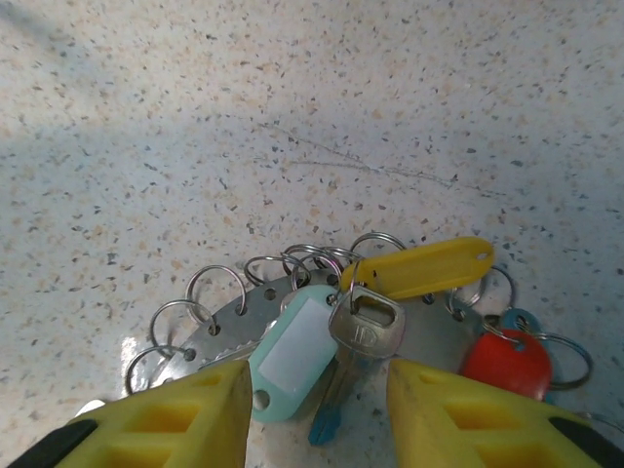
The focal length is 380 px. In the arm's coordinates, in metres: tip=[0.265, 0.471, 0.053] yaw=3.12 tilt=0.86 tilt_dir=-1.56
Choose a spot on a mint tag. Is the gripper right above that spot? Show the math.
Mint tag: at (291, 355)
Where the gripper would land: (322, 385)
Error right in the picture ≈ -0.009 m
Error up in the picture ≈ 0.010 m
Picture right, in the arm's axes = (cos(yaw), sin(yaw)) = (cos(3.12), sin(3.12)) = (-1.000, 0.022)
Picture up, in the arm's axes = (-sin(yaw), cos(yaw)) = (-0.022, -1.000)
Move = error right * picture right + error up * picture up = -0.009 * (-1.000, 0.022) + 0.010 * (-0.022, -1.000) = (0.009, -0.010) m
New position = tip + move = (0.265, 0.471) + (0.009, -0.010) = (0.274, 0.461) m
Distance to move = sqrt(0.009^2 + (-0.010)^2) = 0.013 m
Lined up (within 0.02 m)? 0.013 < 0.02, so yes
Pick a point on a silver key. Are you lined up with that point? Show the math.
Silver key: at (366, 327)
Where the gripper would land: (322, 385)
Error right in the picture ≈ 0.015 m
Error up in the picture ≈ 0.018 m
Picture right, in the arm's axes = (cos(yaw), sin(yaw)) = (cos(3.12), sin(3.12)) = (-1.000, 0.022)
Picture up, in the arm's axes = (-sin(yaw), cos(yaw)) = (-0.022, -1.000)
Move = error right * picture right + error up * picture up = 0.015 * (-1.000, 0.022) + 0.018 * (-0.022, -1.000) = (-0.015, -0.018) m
New position = tip + move = (0.265, 0.471) + (-0.015, -0.018) = (0.250, 0.453) m
Distance to move = sqrt((-0.015)^2 + (-0.018)^2) = 0.023 m
Lined up (within 0.02 m)? 0.023 >= 0.02, so no
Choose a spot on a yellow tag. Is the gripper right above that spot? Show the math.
Yellow tag: at (419, 268)
Where the gripper would land: (322, 385)
Error right in the picture ≈ 0.032 m
Error up in the picture ≈ 0.035 m
Picture right, in the arm's axes = (cos(yaw), sin(yaw)) = (cos(3.12), sin(3.12)) = (-1.000, 0.022)
Picture up, in the arm's axes = (-sin(yaw), cos(yaw)) = (-0.022, -1.000)
Move = error right * picture right + error up * picture up = 0.032 * (-1.000, 0.022) + 0.035 * (-0.022, -1.000) = (-0.033, -0.034) m
New position = tip + move = (0.265, 0.471) + (-0.033, -0.034) = (0.232, 0.437) m
Distance to move = sqrt((-0.033)^2 + (-0.034)^2) = 0.047 m
Lined up (within 0.02 m)? 0.047 >= 0.02, so no
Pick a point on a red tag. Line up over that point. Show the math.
Red tag: at (507, 361)
Where the gripper would land: (322, 385)
Error right in the picture ≈ 0.056 m
Error up in the picture ≈ 0.006 m
Picture right, in the arm's axes = (cos(yaw), sin(yaw)) = (cos(3.12), sin(3.12)) = (-1.000, 0.022)
Picture up, in the arm's axes = (-sin(yaw), cos(yaw)) = (-0.022, -1.000)
Move = error right * picture right + error up * picture up = 0.056 * (-1.000, 0.022) + 0.006 * (-0.022, -1.000) = (-0.056, -0.005) m
New position = tip + move = (0.265, 0.471) + (-0.056, -0.005) = (0.209, 0.466) m
Distance to move = sqrt((-0.056)^2 + (-0.005)^2) = 0.056 m
Lined up already (within 0.02 m)? 0.056 >= 0.02, so no
